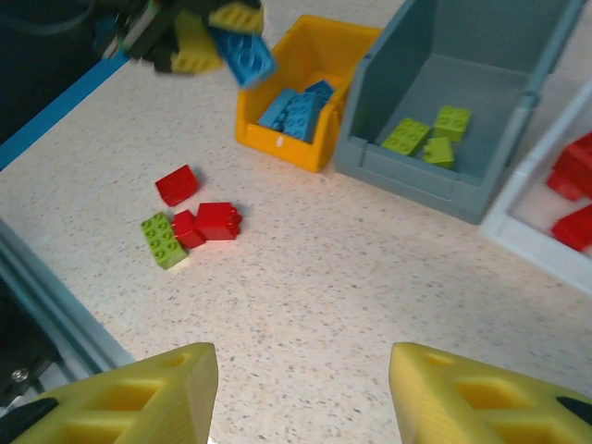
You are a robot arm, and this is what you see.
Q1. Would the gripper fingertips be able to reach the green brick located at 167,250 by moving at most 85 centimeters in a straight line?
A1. yes

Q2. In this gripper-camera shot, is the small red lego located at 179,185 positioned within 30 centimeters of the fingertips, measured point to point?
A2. no

